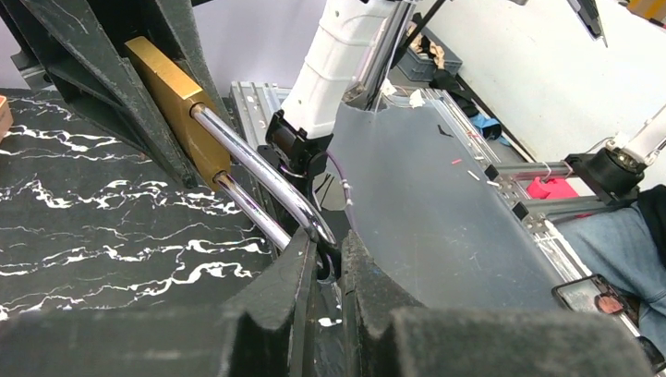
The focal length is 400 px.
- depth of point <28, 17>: 14.8 centimeters
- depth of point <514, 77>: 255.1 centimeters
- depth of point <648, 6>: 187.5 centimeters
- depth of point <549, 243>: 77.7 centimeters
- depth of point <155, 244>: 52.3 centimeters
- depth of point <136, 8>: 17.4 centimeters
